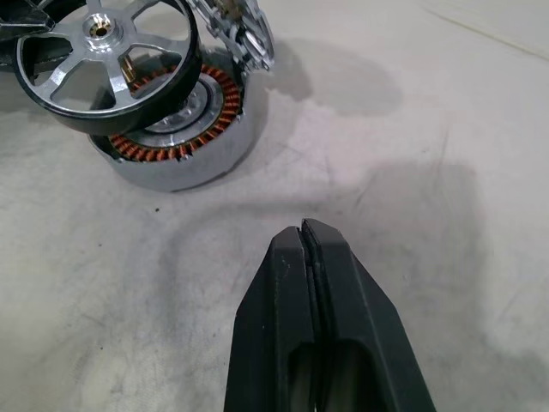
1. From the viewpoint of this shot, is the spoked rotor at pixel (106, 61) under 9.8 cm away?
no
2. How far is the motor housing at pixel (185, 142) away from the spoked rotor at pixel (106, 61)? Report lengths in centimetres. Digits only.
5.2
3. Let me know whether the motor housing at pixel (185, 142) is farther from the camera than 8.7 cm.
yes
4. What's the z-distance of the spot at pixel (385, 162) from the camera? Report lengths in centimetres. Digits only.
17.8
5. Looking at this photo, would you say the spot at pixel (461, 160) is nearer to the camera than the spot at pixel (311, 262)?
no
